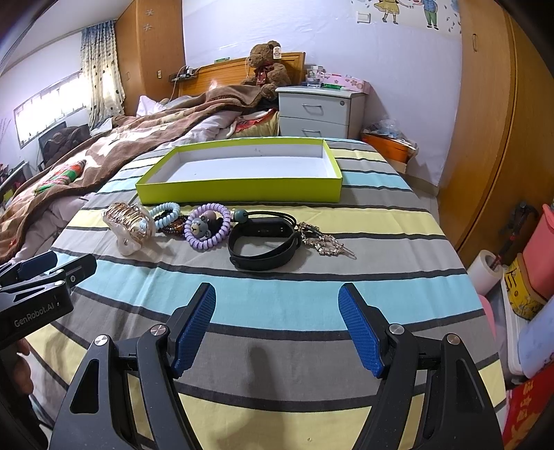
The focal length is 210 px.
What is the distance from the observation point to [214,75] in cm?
149.7

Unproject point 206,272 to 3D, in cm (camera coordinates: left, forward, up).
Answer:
(6.0, 17.9, -3.5)

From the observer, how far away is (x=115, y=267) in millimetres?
181

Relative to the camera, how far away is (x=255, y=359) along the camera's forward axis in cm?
12.3

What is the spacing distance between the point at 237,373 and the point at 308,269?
0.102 meters

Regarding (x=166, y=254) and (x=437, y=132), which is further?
(x=437, y=132)

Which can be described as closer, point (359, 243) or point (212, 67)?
point (359, 243)

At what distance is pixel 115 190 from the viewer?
1.037ft

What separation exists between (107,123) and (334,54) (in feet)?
7.934

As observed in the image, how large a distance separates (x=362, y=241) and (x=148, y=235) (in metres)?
0.213

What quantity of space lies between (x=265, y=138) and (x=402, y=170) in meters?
1.004

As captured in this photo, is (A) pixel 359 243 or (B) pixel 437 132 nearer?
(A) pixel 359 243

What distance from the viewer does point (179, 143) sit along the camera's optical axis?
657mm

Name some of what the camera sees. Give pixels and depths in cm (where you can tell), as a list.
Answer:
- striped table [277, 287]: 16.7 cm
- bear charm [198, 226]: 19.6 cm
- rhinestone hairpin [325, 244]: 20.0 cm
- wooden wardrobe [484, 121]
- light blue coil tie [166, 213]
- empty lime-green box [242, 190]: 25.0 cm

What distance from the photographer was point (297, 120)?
1.006 metres

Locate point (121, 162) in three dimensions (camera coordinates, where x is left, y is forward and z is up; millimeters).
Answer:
(517, 552, 236)

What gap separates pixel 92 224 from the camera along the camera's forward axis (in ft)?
0.792

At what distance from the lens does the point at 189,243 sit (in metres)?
0.200
